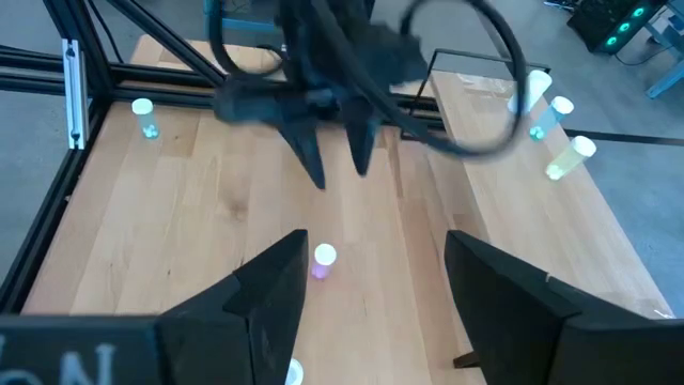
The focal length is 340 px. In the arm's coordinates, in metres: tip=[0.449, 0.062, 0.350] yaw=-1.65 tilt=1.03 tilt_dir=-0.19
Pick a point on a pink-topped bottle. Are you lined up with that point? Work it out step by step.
Pink-topped bottle: pixel (322, 260)
Going straight down, the gripper lands: below the image
Offset right in the image ≈ 0.017 m
Offset up in the image ≈ 0.139 m
Image right, in the arm's axes = (cos(yaw), sin(yaw)) = (cos(-1.65), sin(-1.65)) = (-0.079, -0.997)
Image up, in the arm's axes = (-sin(yaw), cos(yaw)) = (0.997, -0.079)
Move = offset right · image right + offset up · image up = 0.017 · (-0.079, -0.997) + 0.139 · (0.997, -0.079) = (0.137, -0.028) m
Goal = tip + move = (0.449, 0.062) + (0.137, -0.028) = (0.586, 0.034) m
Distance to move = √(0.137² + (-0.028)²) = 0.140 m
Lined up (within 0.02 m)? 0.140 ≥ 0.02, so no
